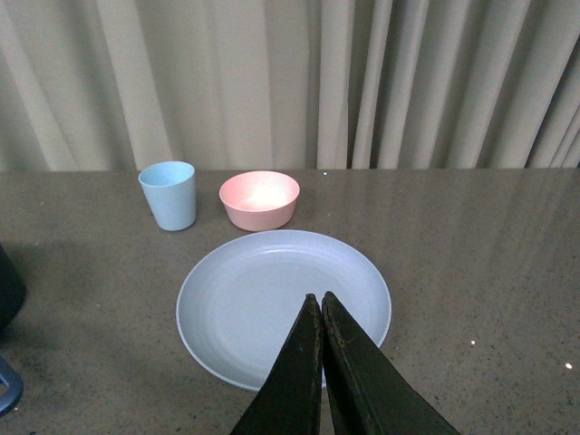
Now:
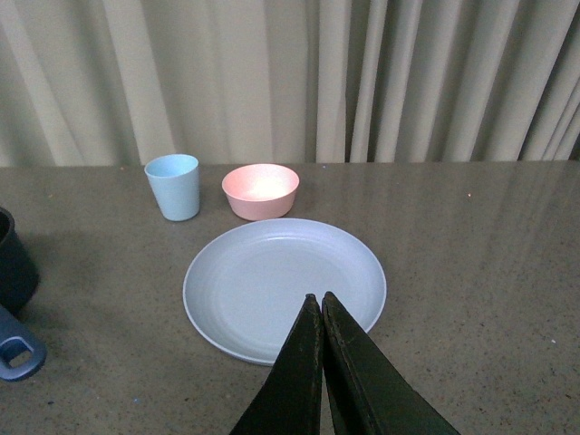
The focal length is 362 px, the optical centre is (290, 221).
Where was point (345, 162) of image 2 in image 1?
[347, 169]
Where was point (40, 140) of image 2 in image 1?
[32, 144]
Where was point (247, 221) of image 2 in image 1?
[246, 232]
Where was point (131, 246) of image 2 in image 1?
[124, 258]
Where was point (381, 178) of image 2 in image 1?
[384, 186]
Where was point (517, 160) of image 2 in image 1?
[524, 168]
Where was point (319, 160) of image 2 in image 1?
[320, 167]
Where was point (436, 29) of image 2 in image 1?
[442, 32]
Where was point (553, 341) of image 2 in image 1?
[568, 365]
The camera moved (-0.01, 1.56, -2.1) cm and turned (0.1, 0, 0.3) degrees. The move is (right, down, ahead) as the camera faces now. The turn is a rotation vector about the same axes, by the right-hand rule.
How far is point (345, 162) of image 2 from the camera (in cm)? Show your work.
Match in image 1: (347, 169)
Lens distortion: small
Without the rotation = (347, 169) rotated by (-0.1, 0, -0.3) degrees = (347, 169)
Shift in y = 169 - 162 = 7 px, too small to triangulate
Depth: about 73.1 cm
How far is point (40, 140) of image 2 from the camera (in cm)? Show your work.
Match in image 1: (32, 144)
Lens distortion: small
Without the rotation = (32, 144) rotated by (-0.1, 0, -0.3) degrees = (32, 146)
Shift in x = 32 - 40 = -8 px, too small to triangulate
Depth: about 71.2 cm
